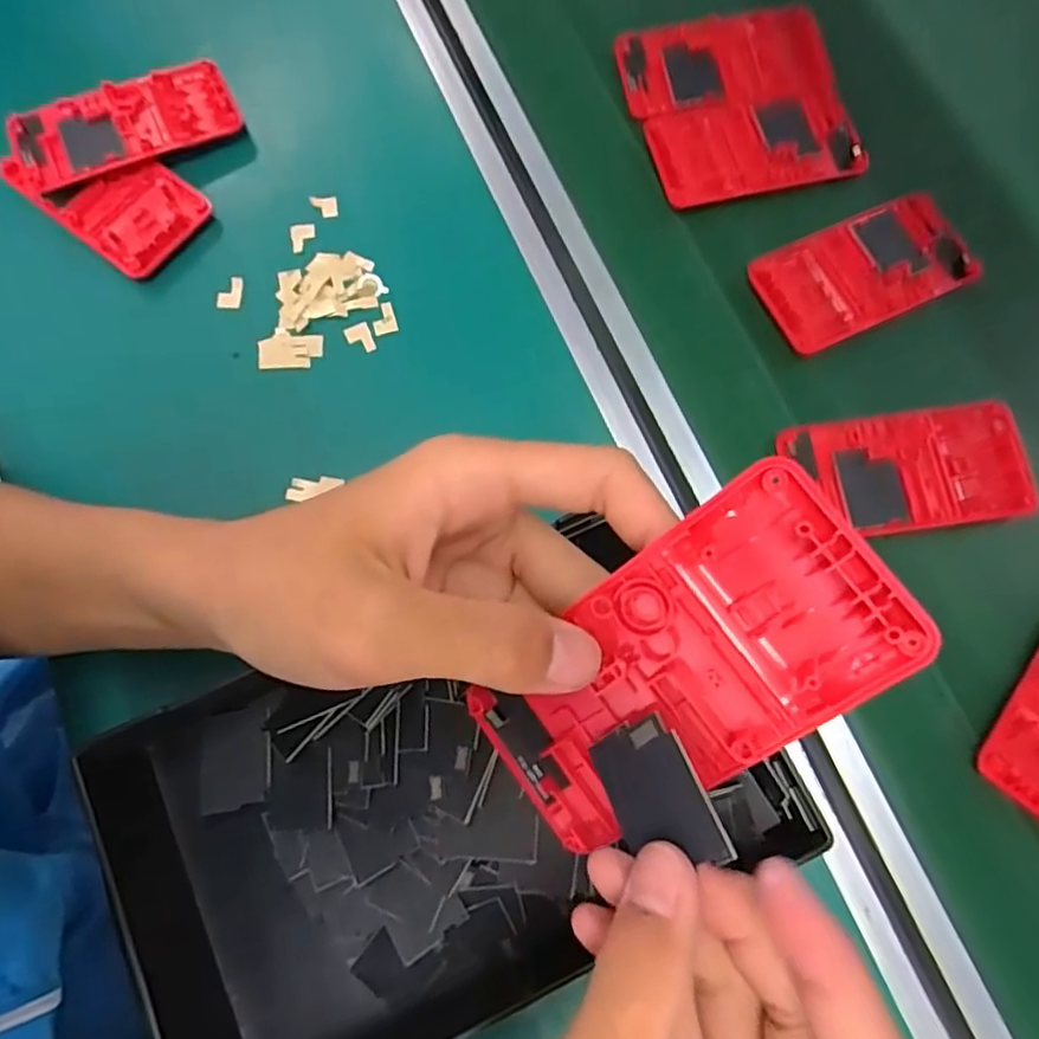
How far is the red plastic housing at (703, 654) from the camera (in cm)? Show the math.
Opposite edges: (521, 788), (868, 544)
Actual span: about 11.6 cm
Span in pixels = sqrt((868 - 521)^2 + (788 - 544)^2) = 424 px
Focal length: about 710 px
Distance from the camera = focal length * actual span / span in pixels = 710 * 11.6 / 424 = 19.4 cm
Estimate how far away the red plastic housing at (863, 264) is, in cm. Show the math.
Opposite edges: (769, 315), (956, 231)
Actual span: about 11.3 cm
Span in pixels = sqrt((956 - 769)^2 + (315 - 231)^2) = 205 px
Distance from the camera = focal length * actual span / span in pixels = 710 * 11.3 / 205 = 39.1 cm
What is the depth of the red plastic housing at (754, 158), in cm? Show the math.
Opposite edges: (654, 164), (853, 125)
Actual span: about 11.8 cm
Span in pixels = sqrt((853 - 654)^2 + (164 - 125)^2) = 203 px
Distance from the camera = focal length * actual span / span in pixels = 710 * 11.8 / 203 = 41.3 cm
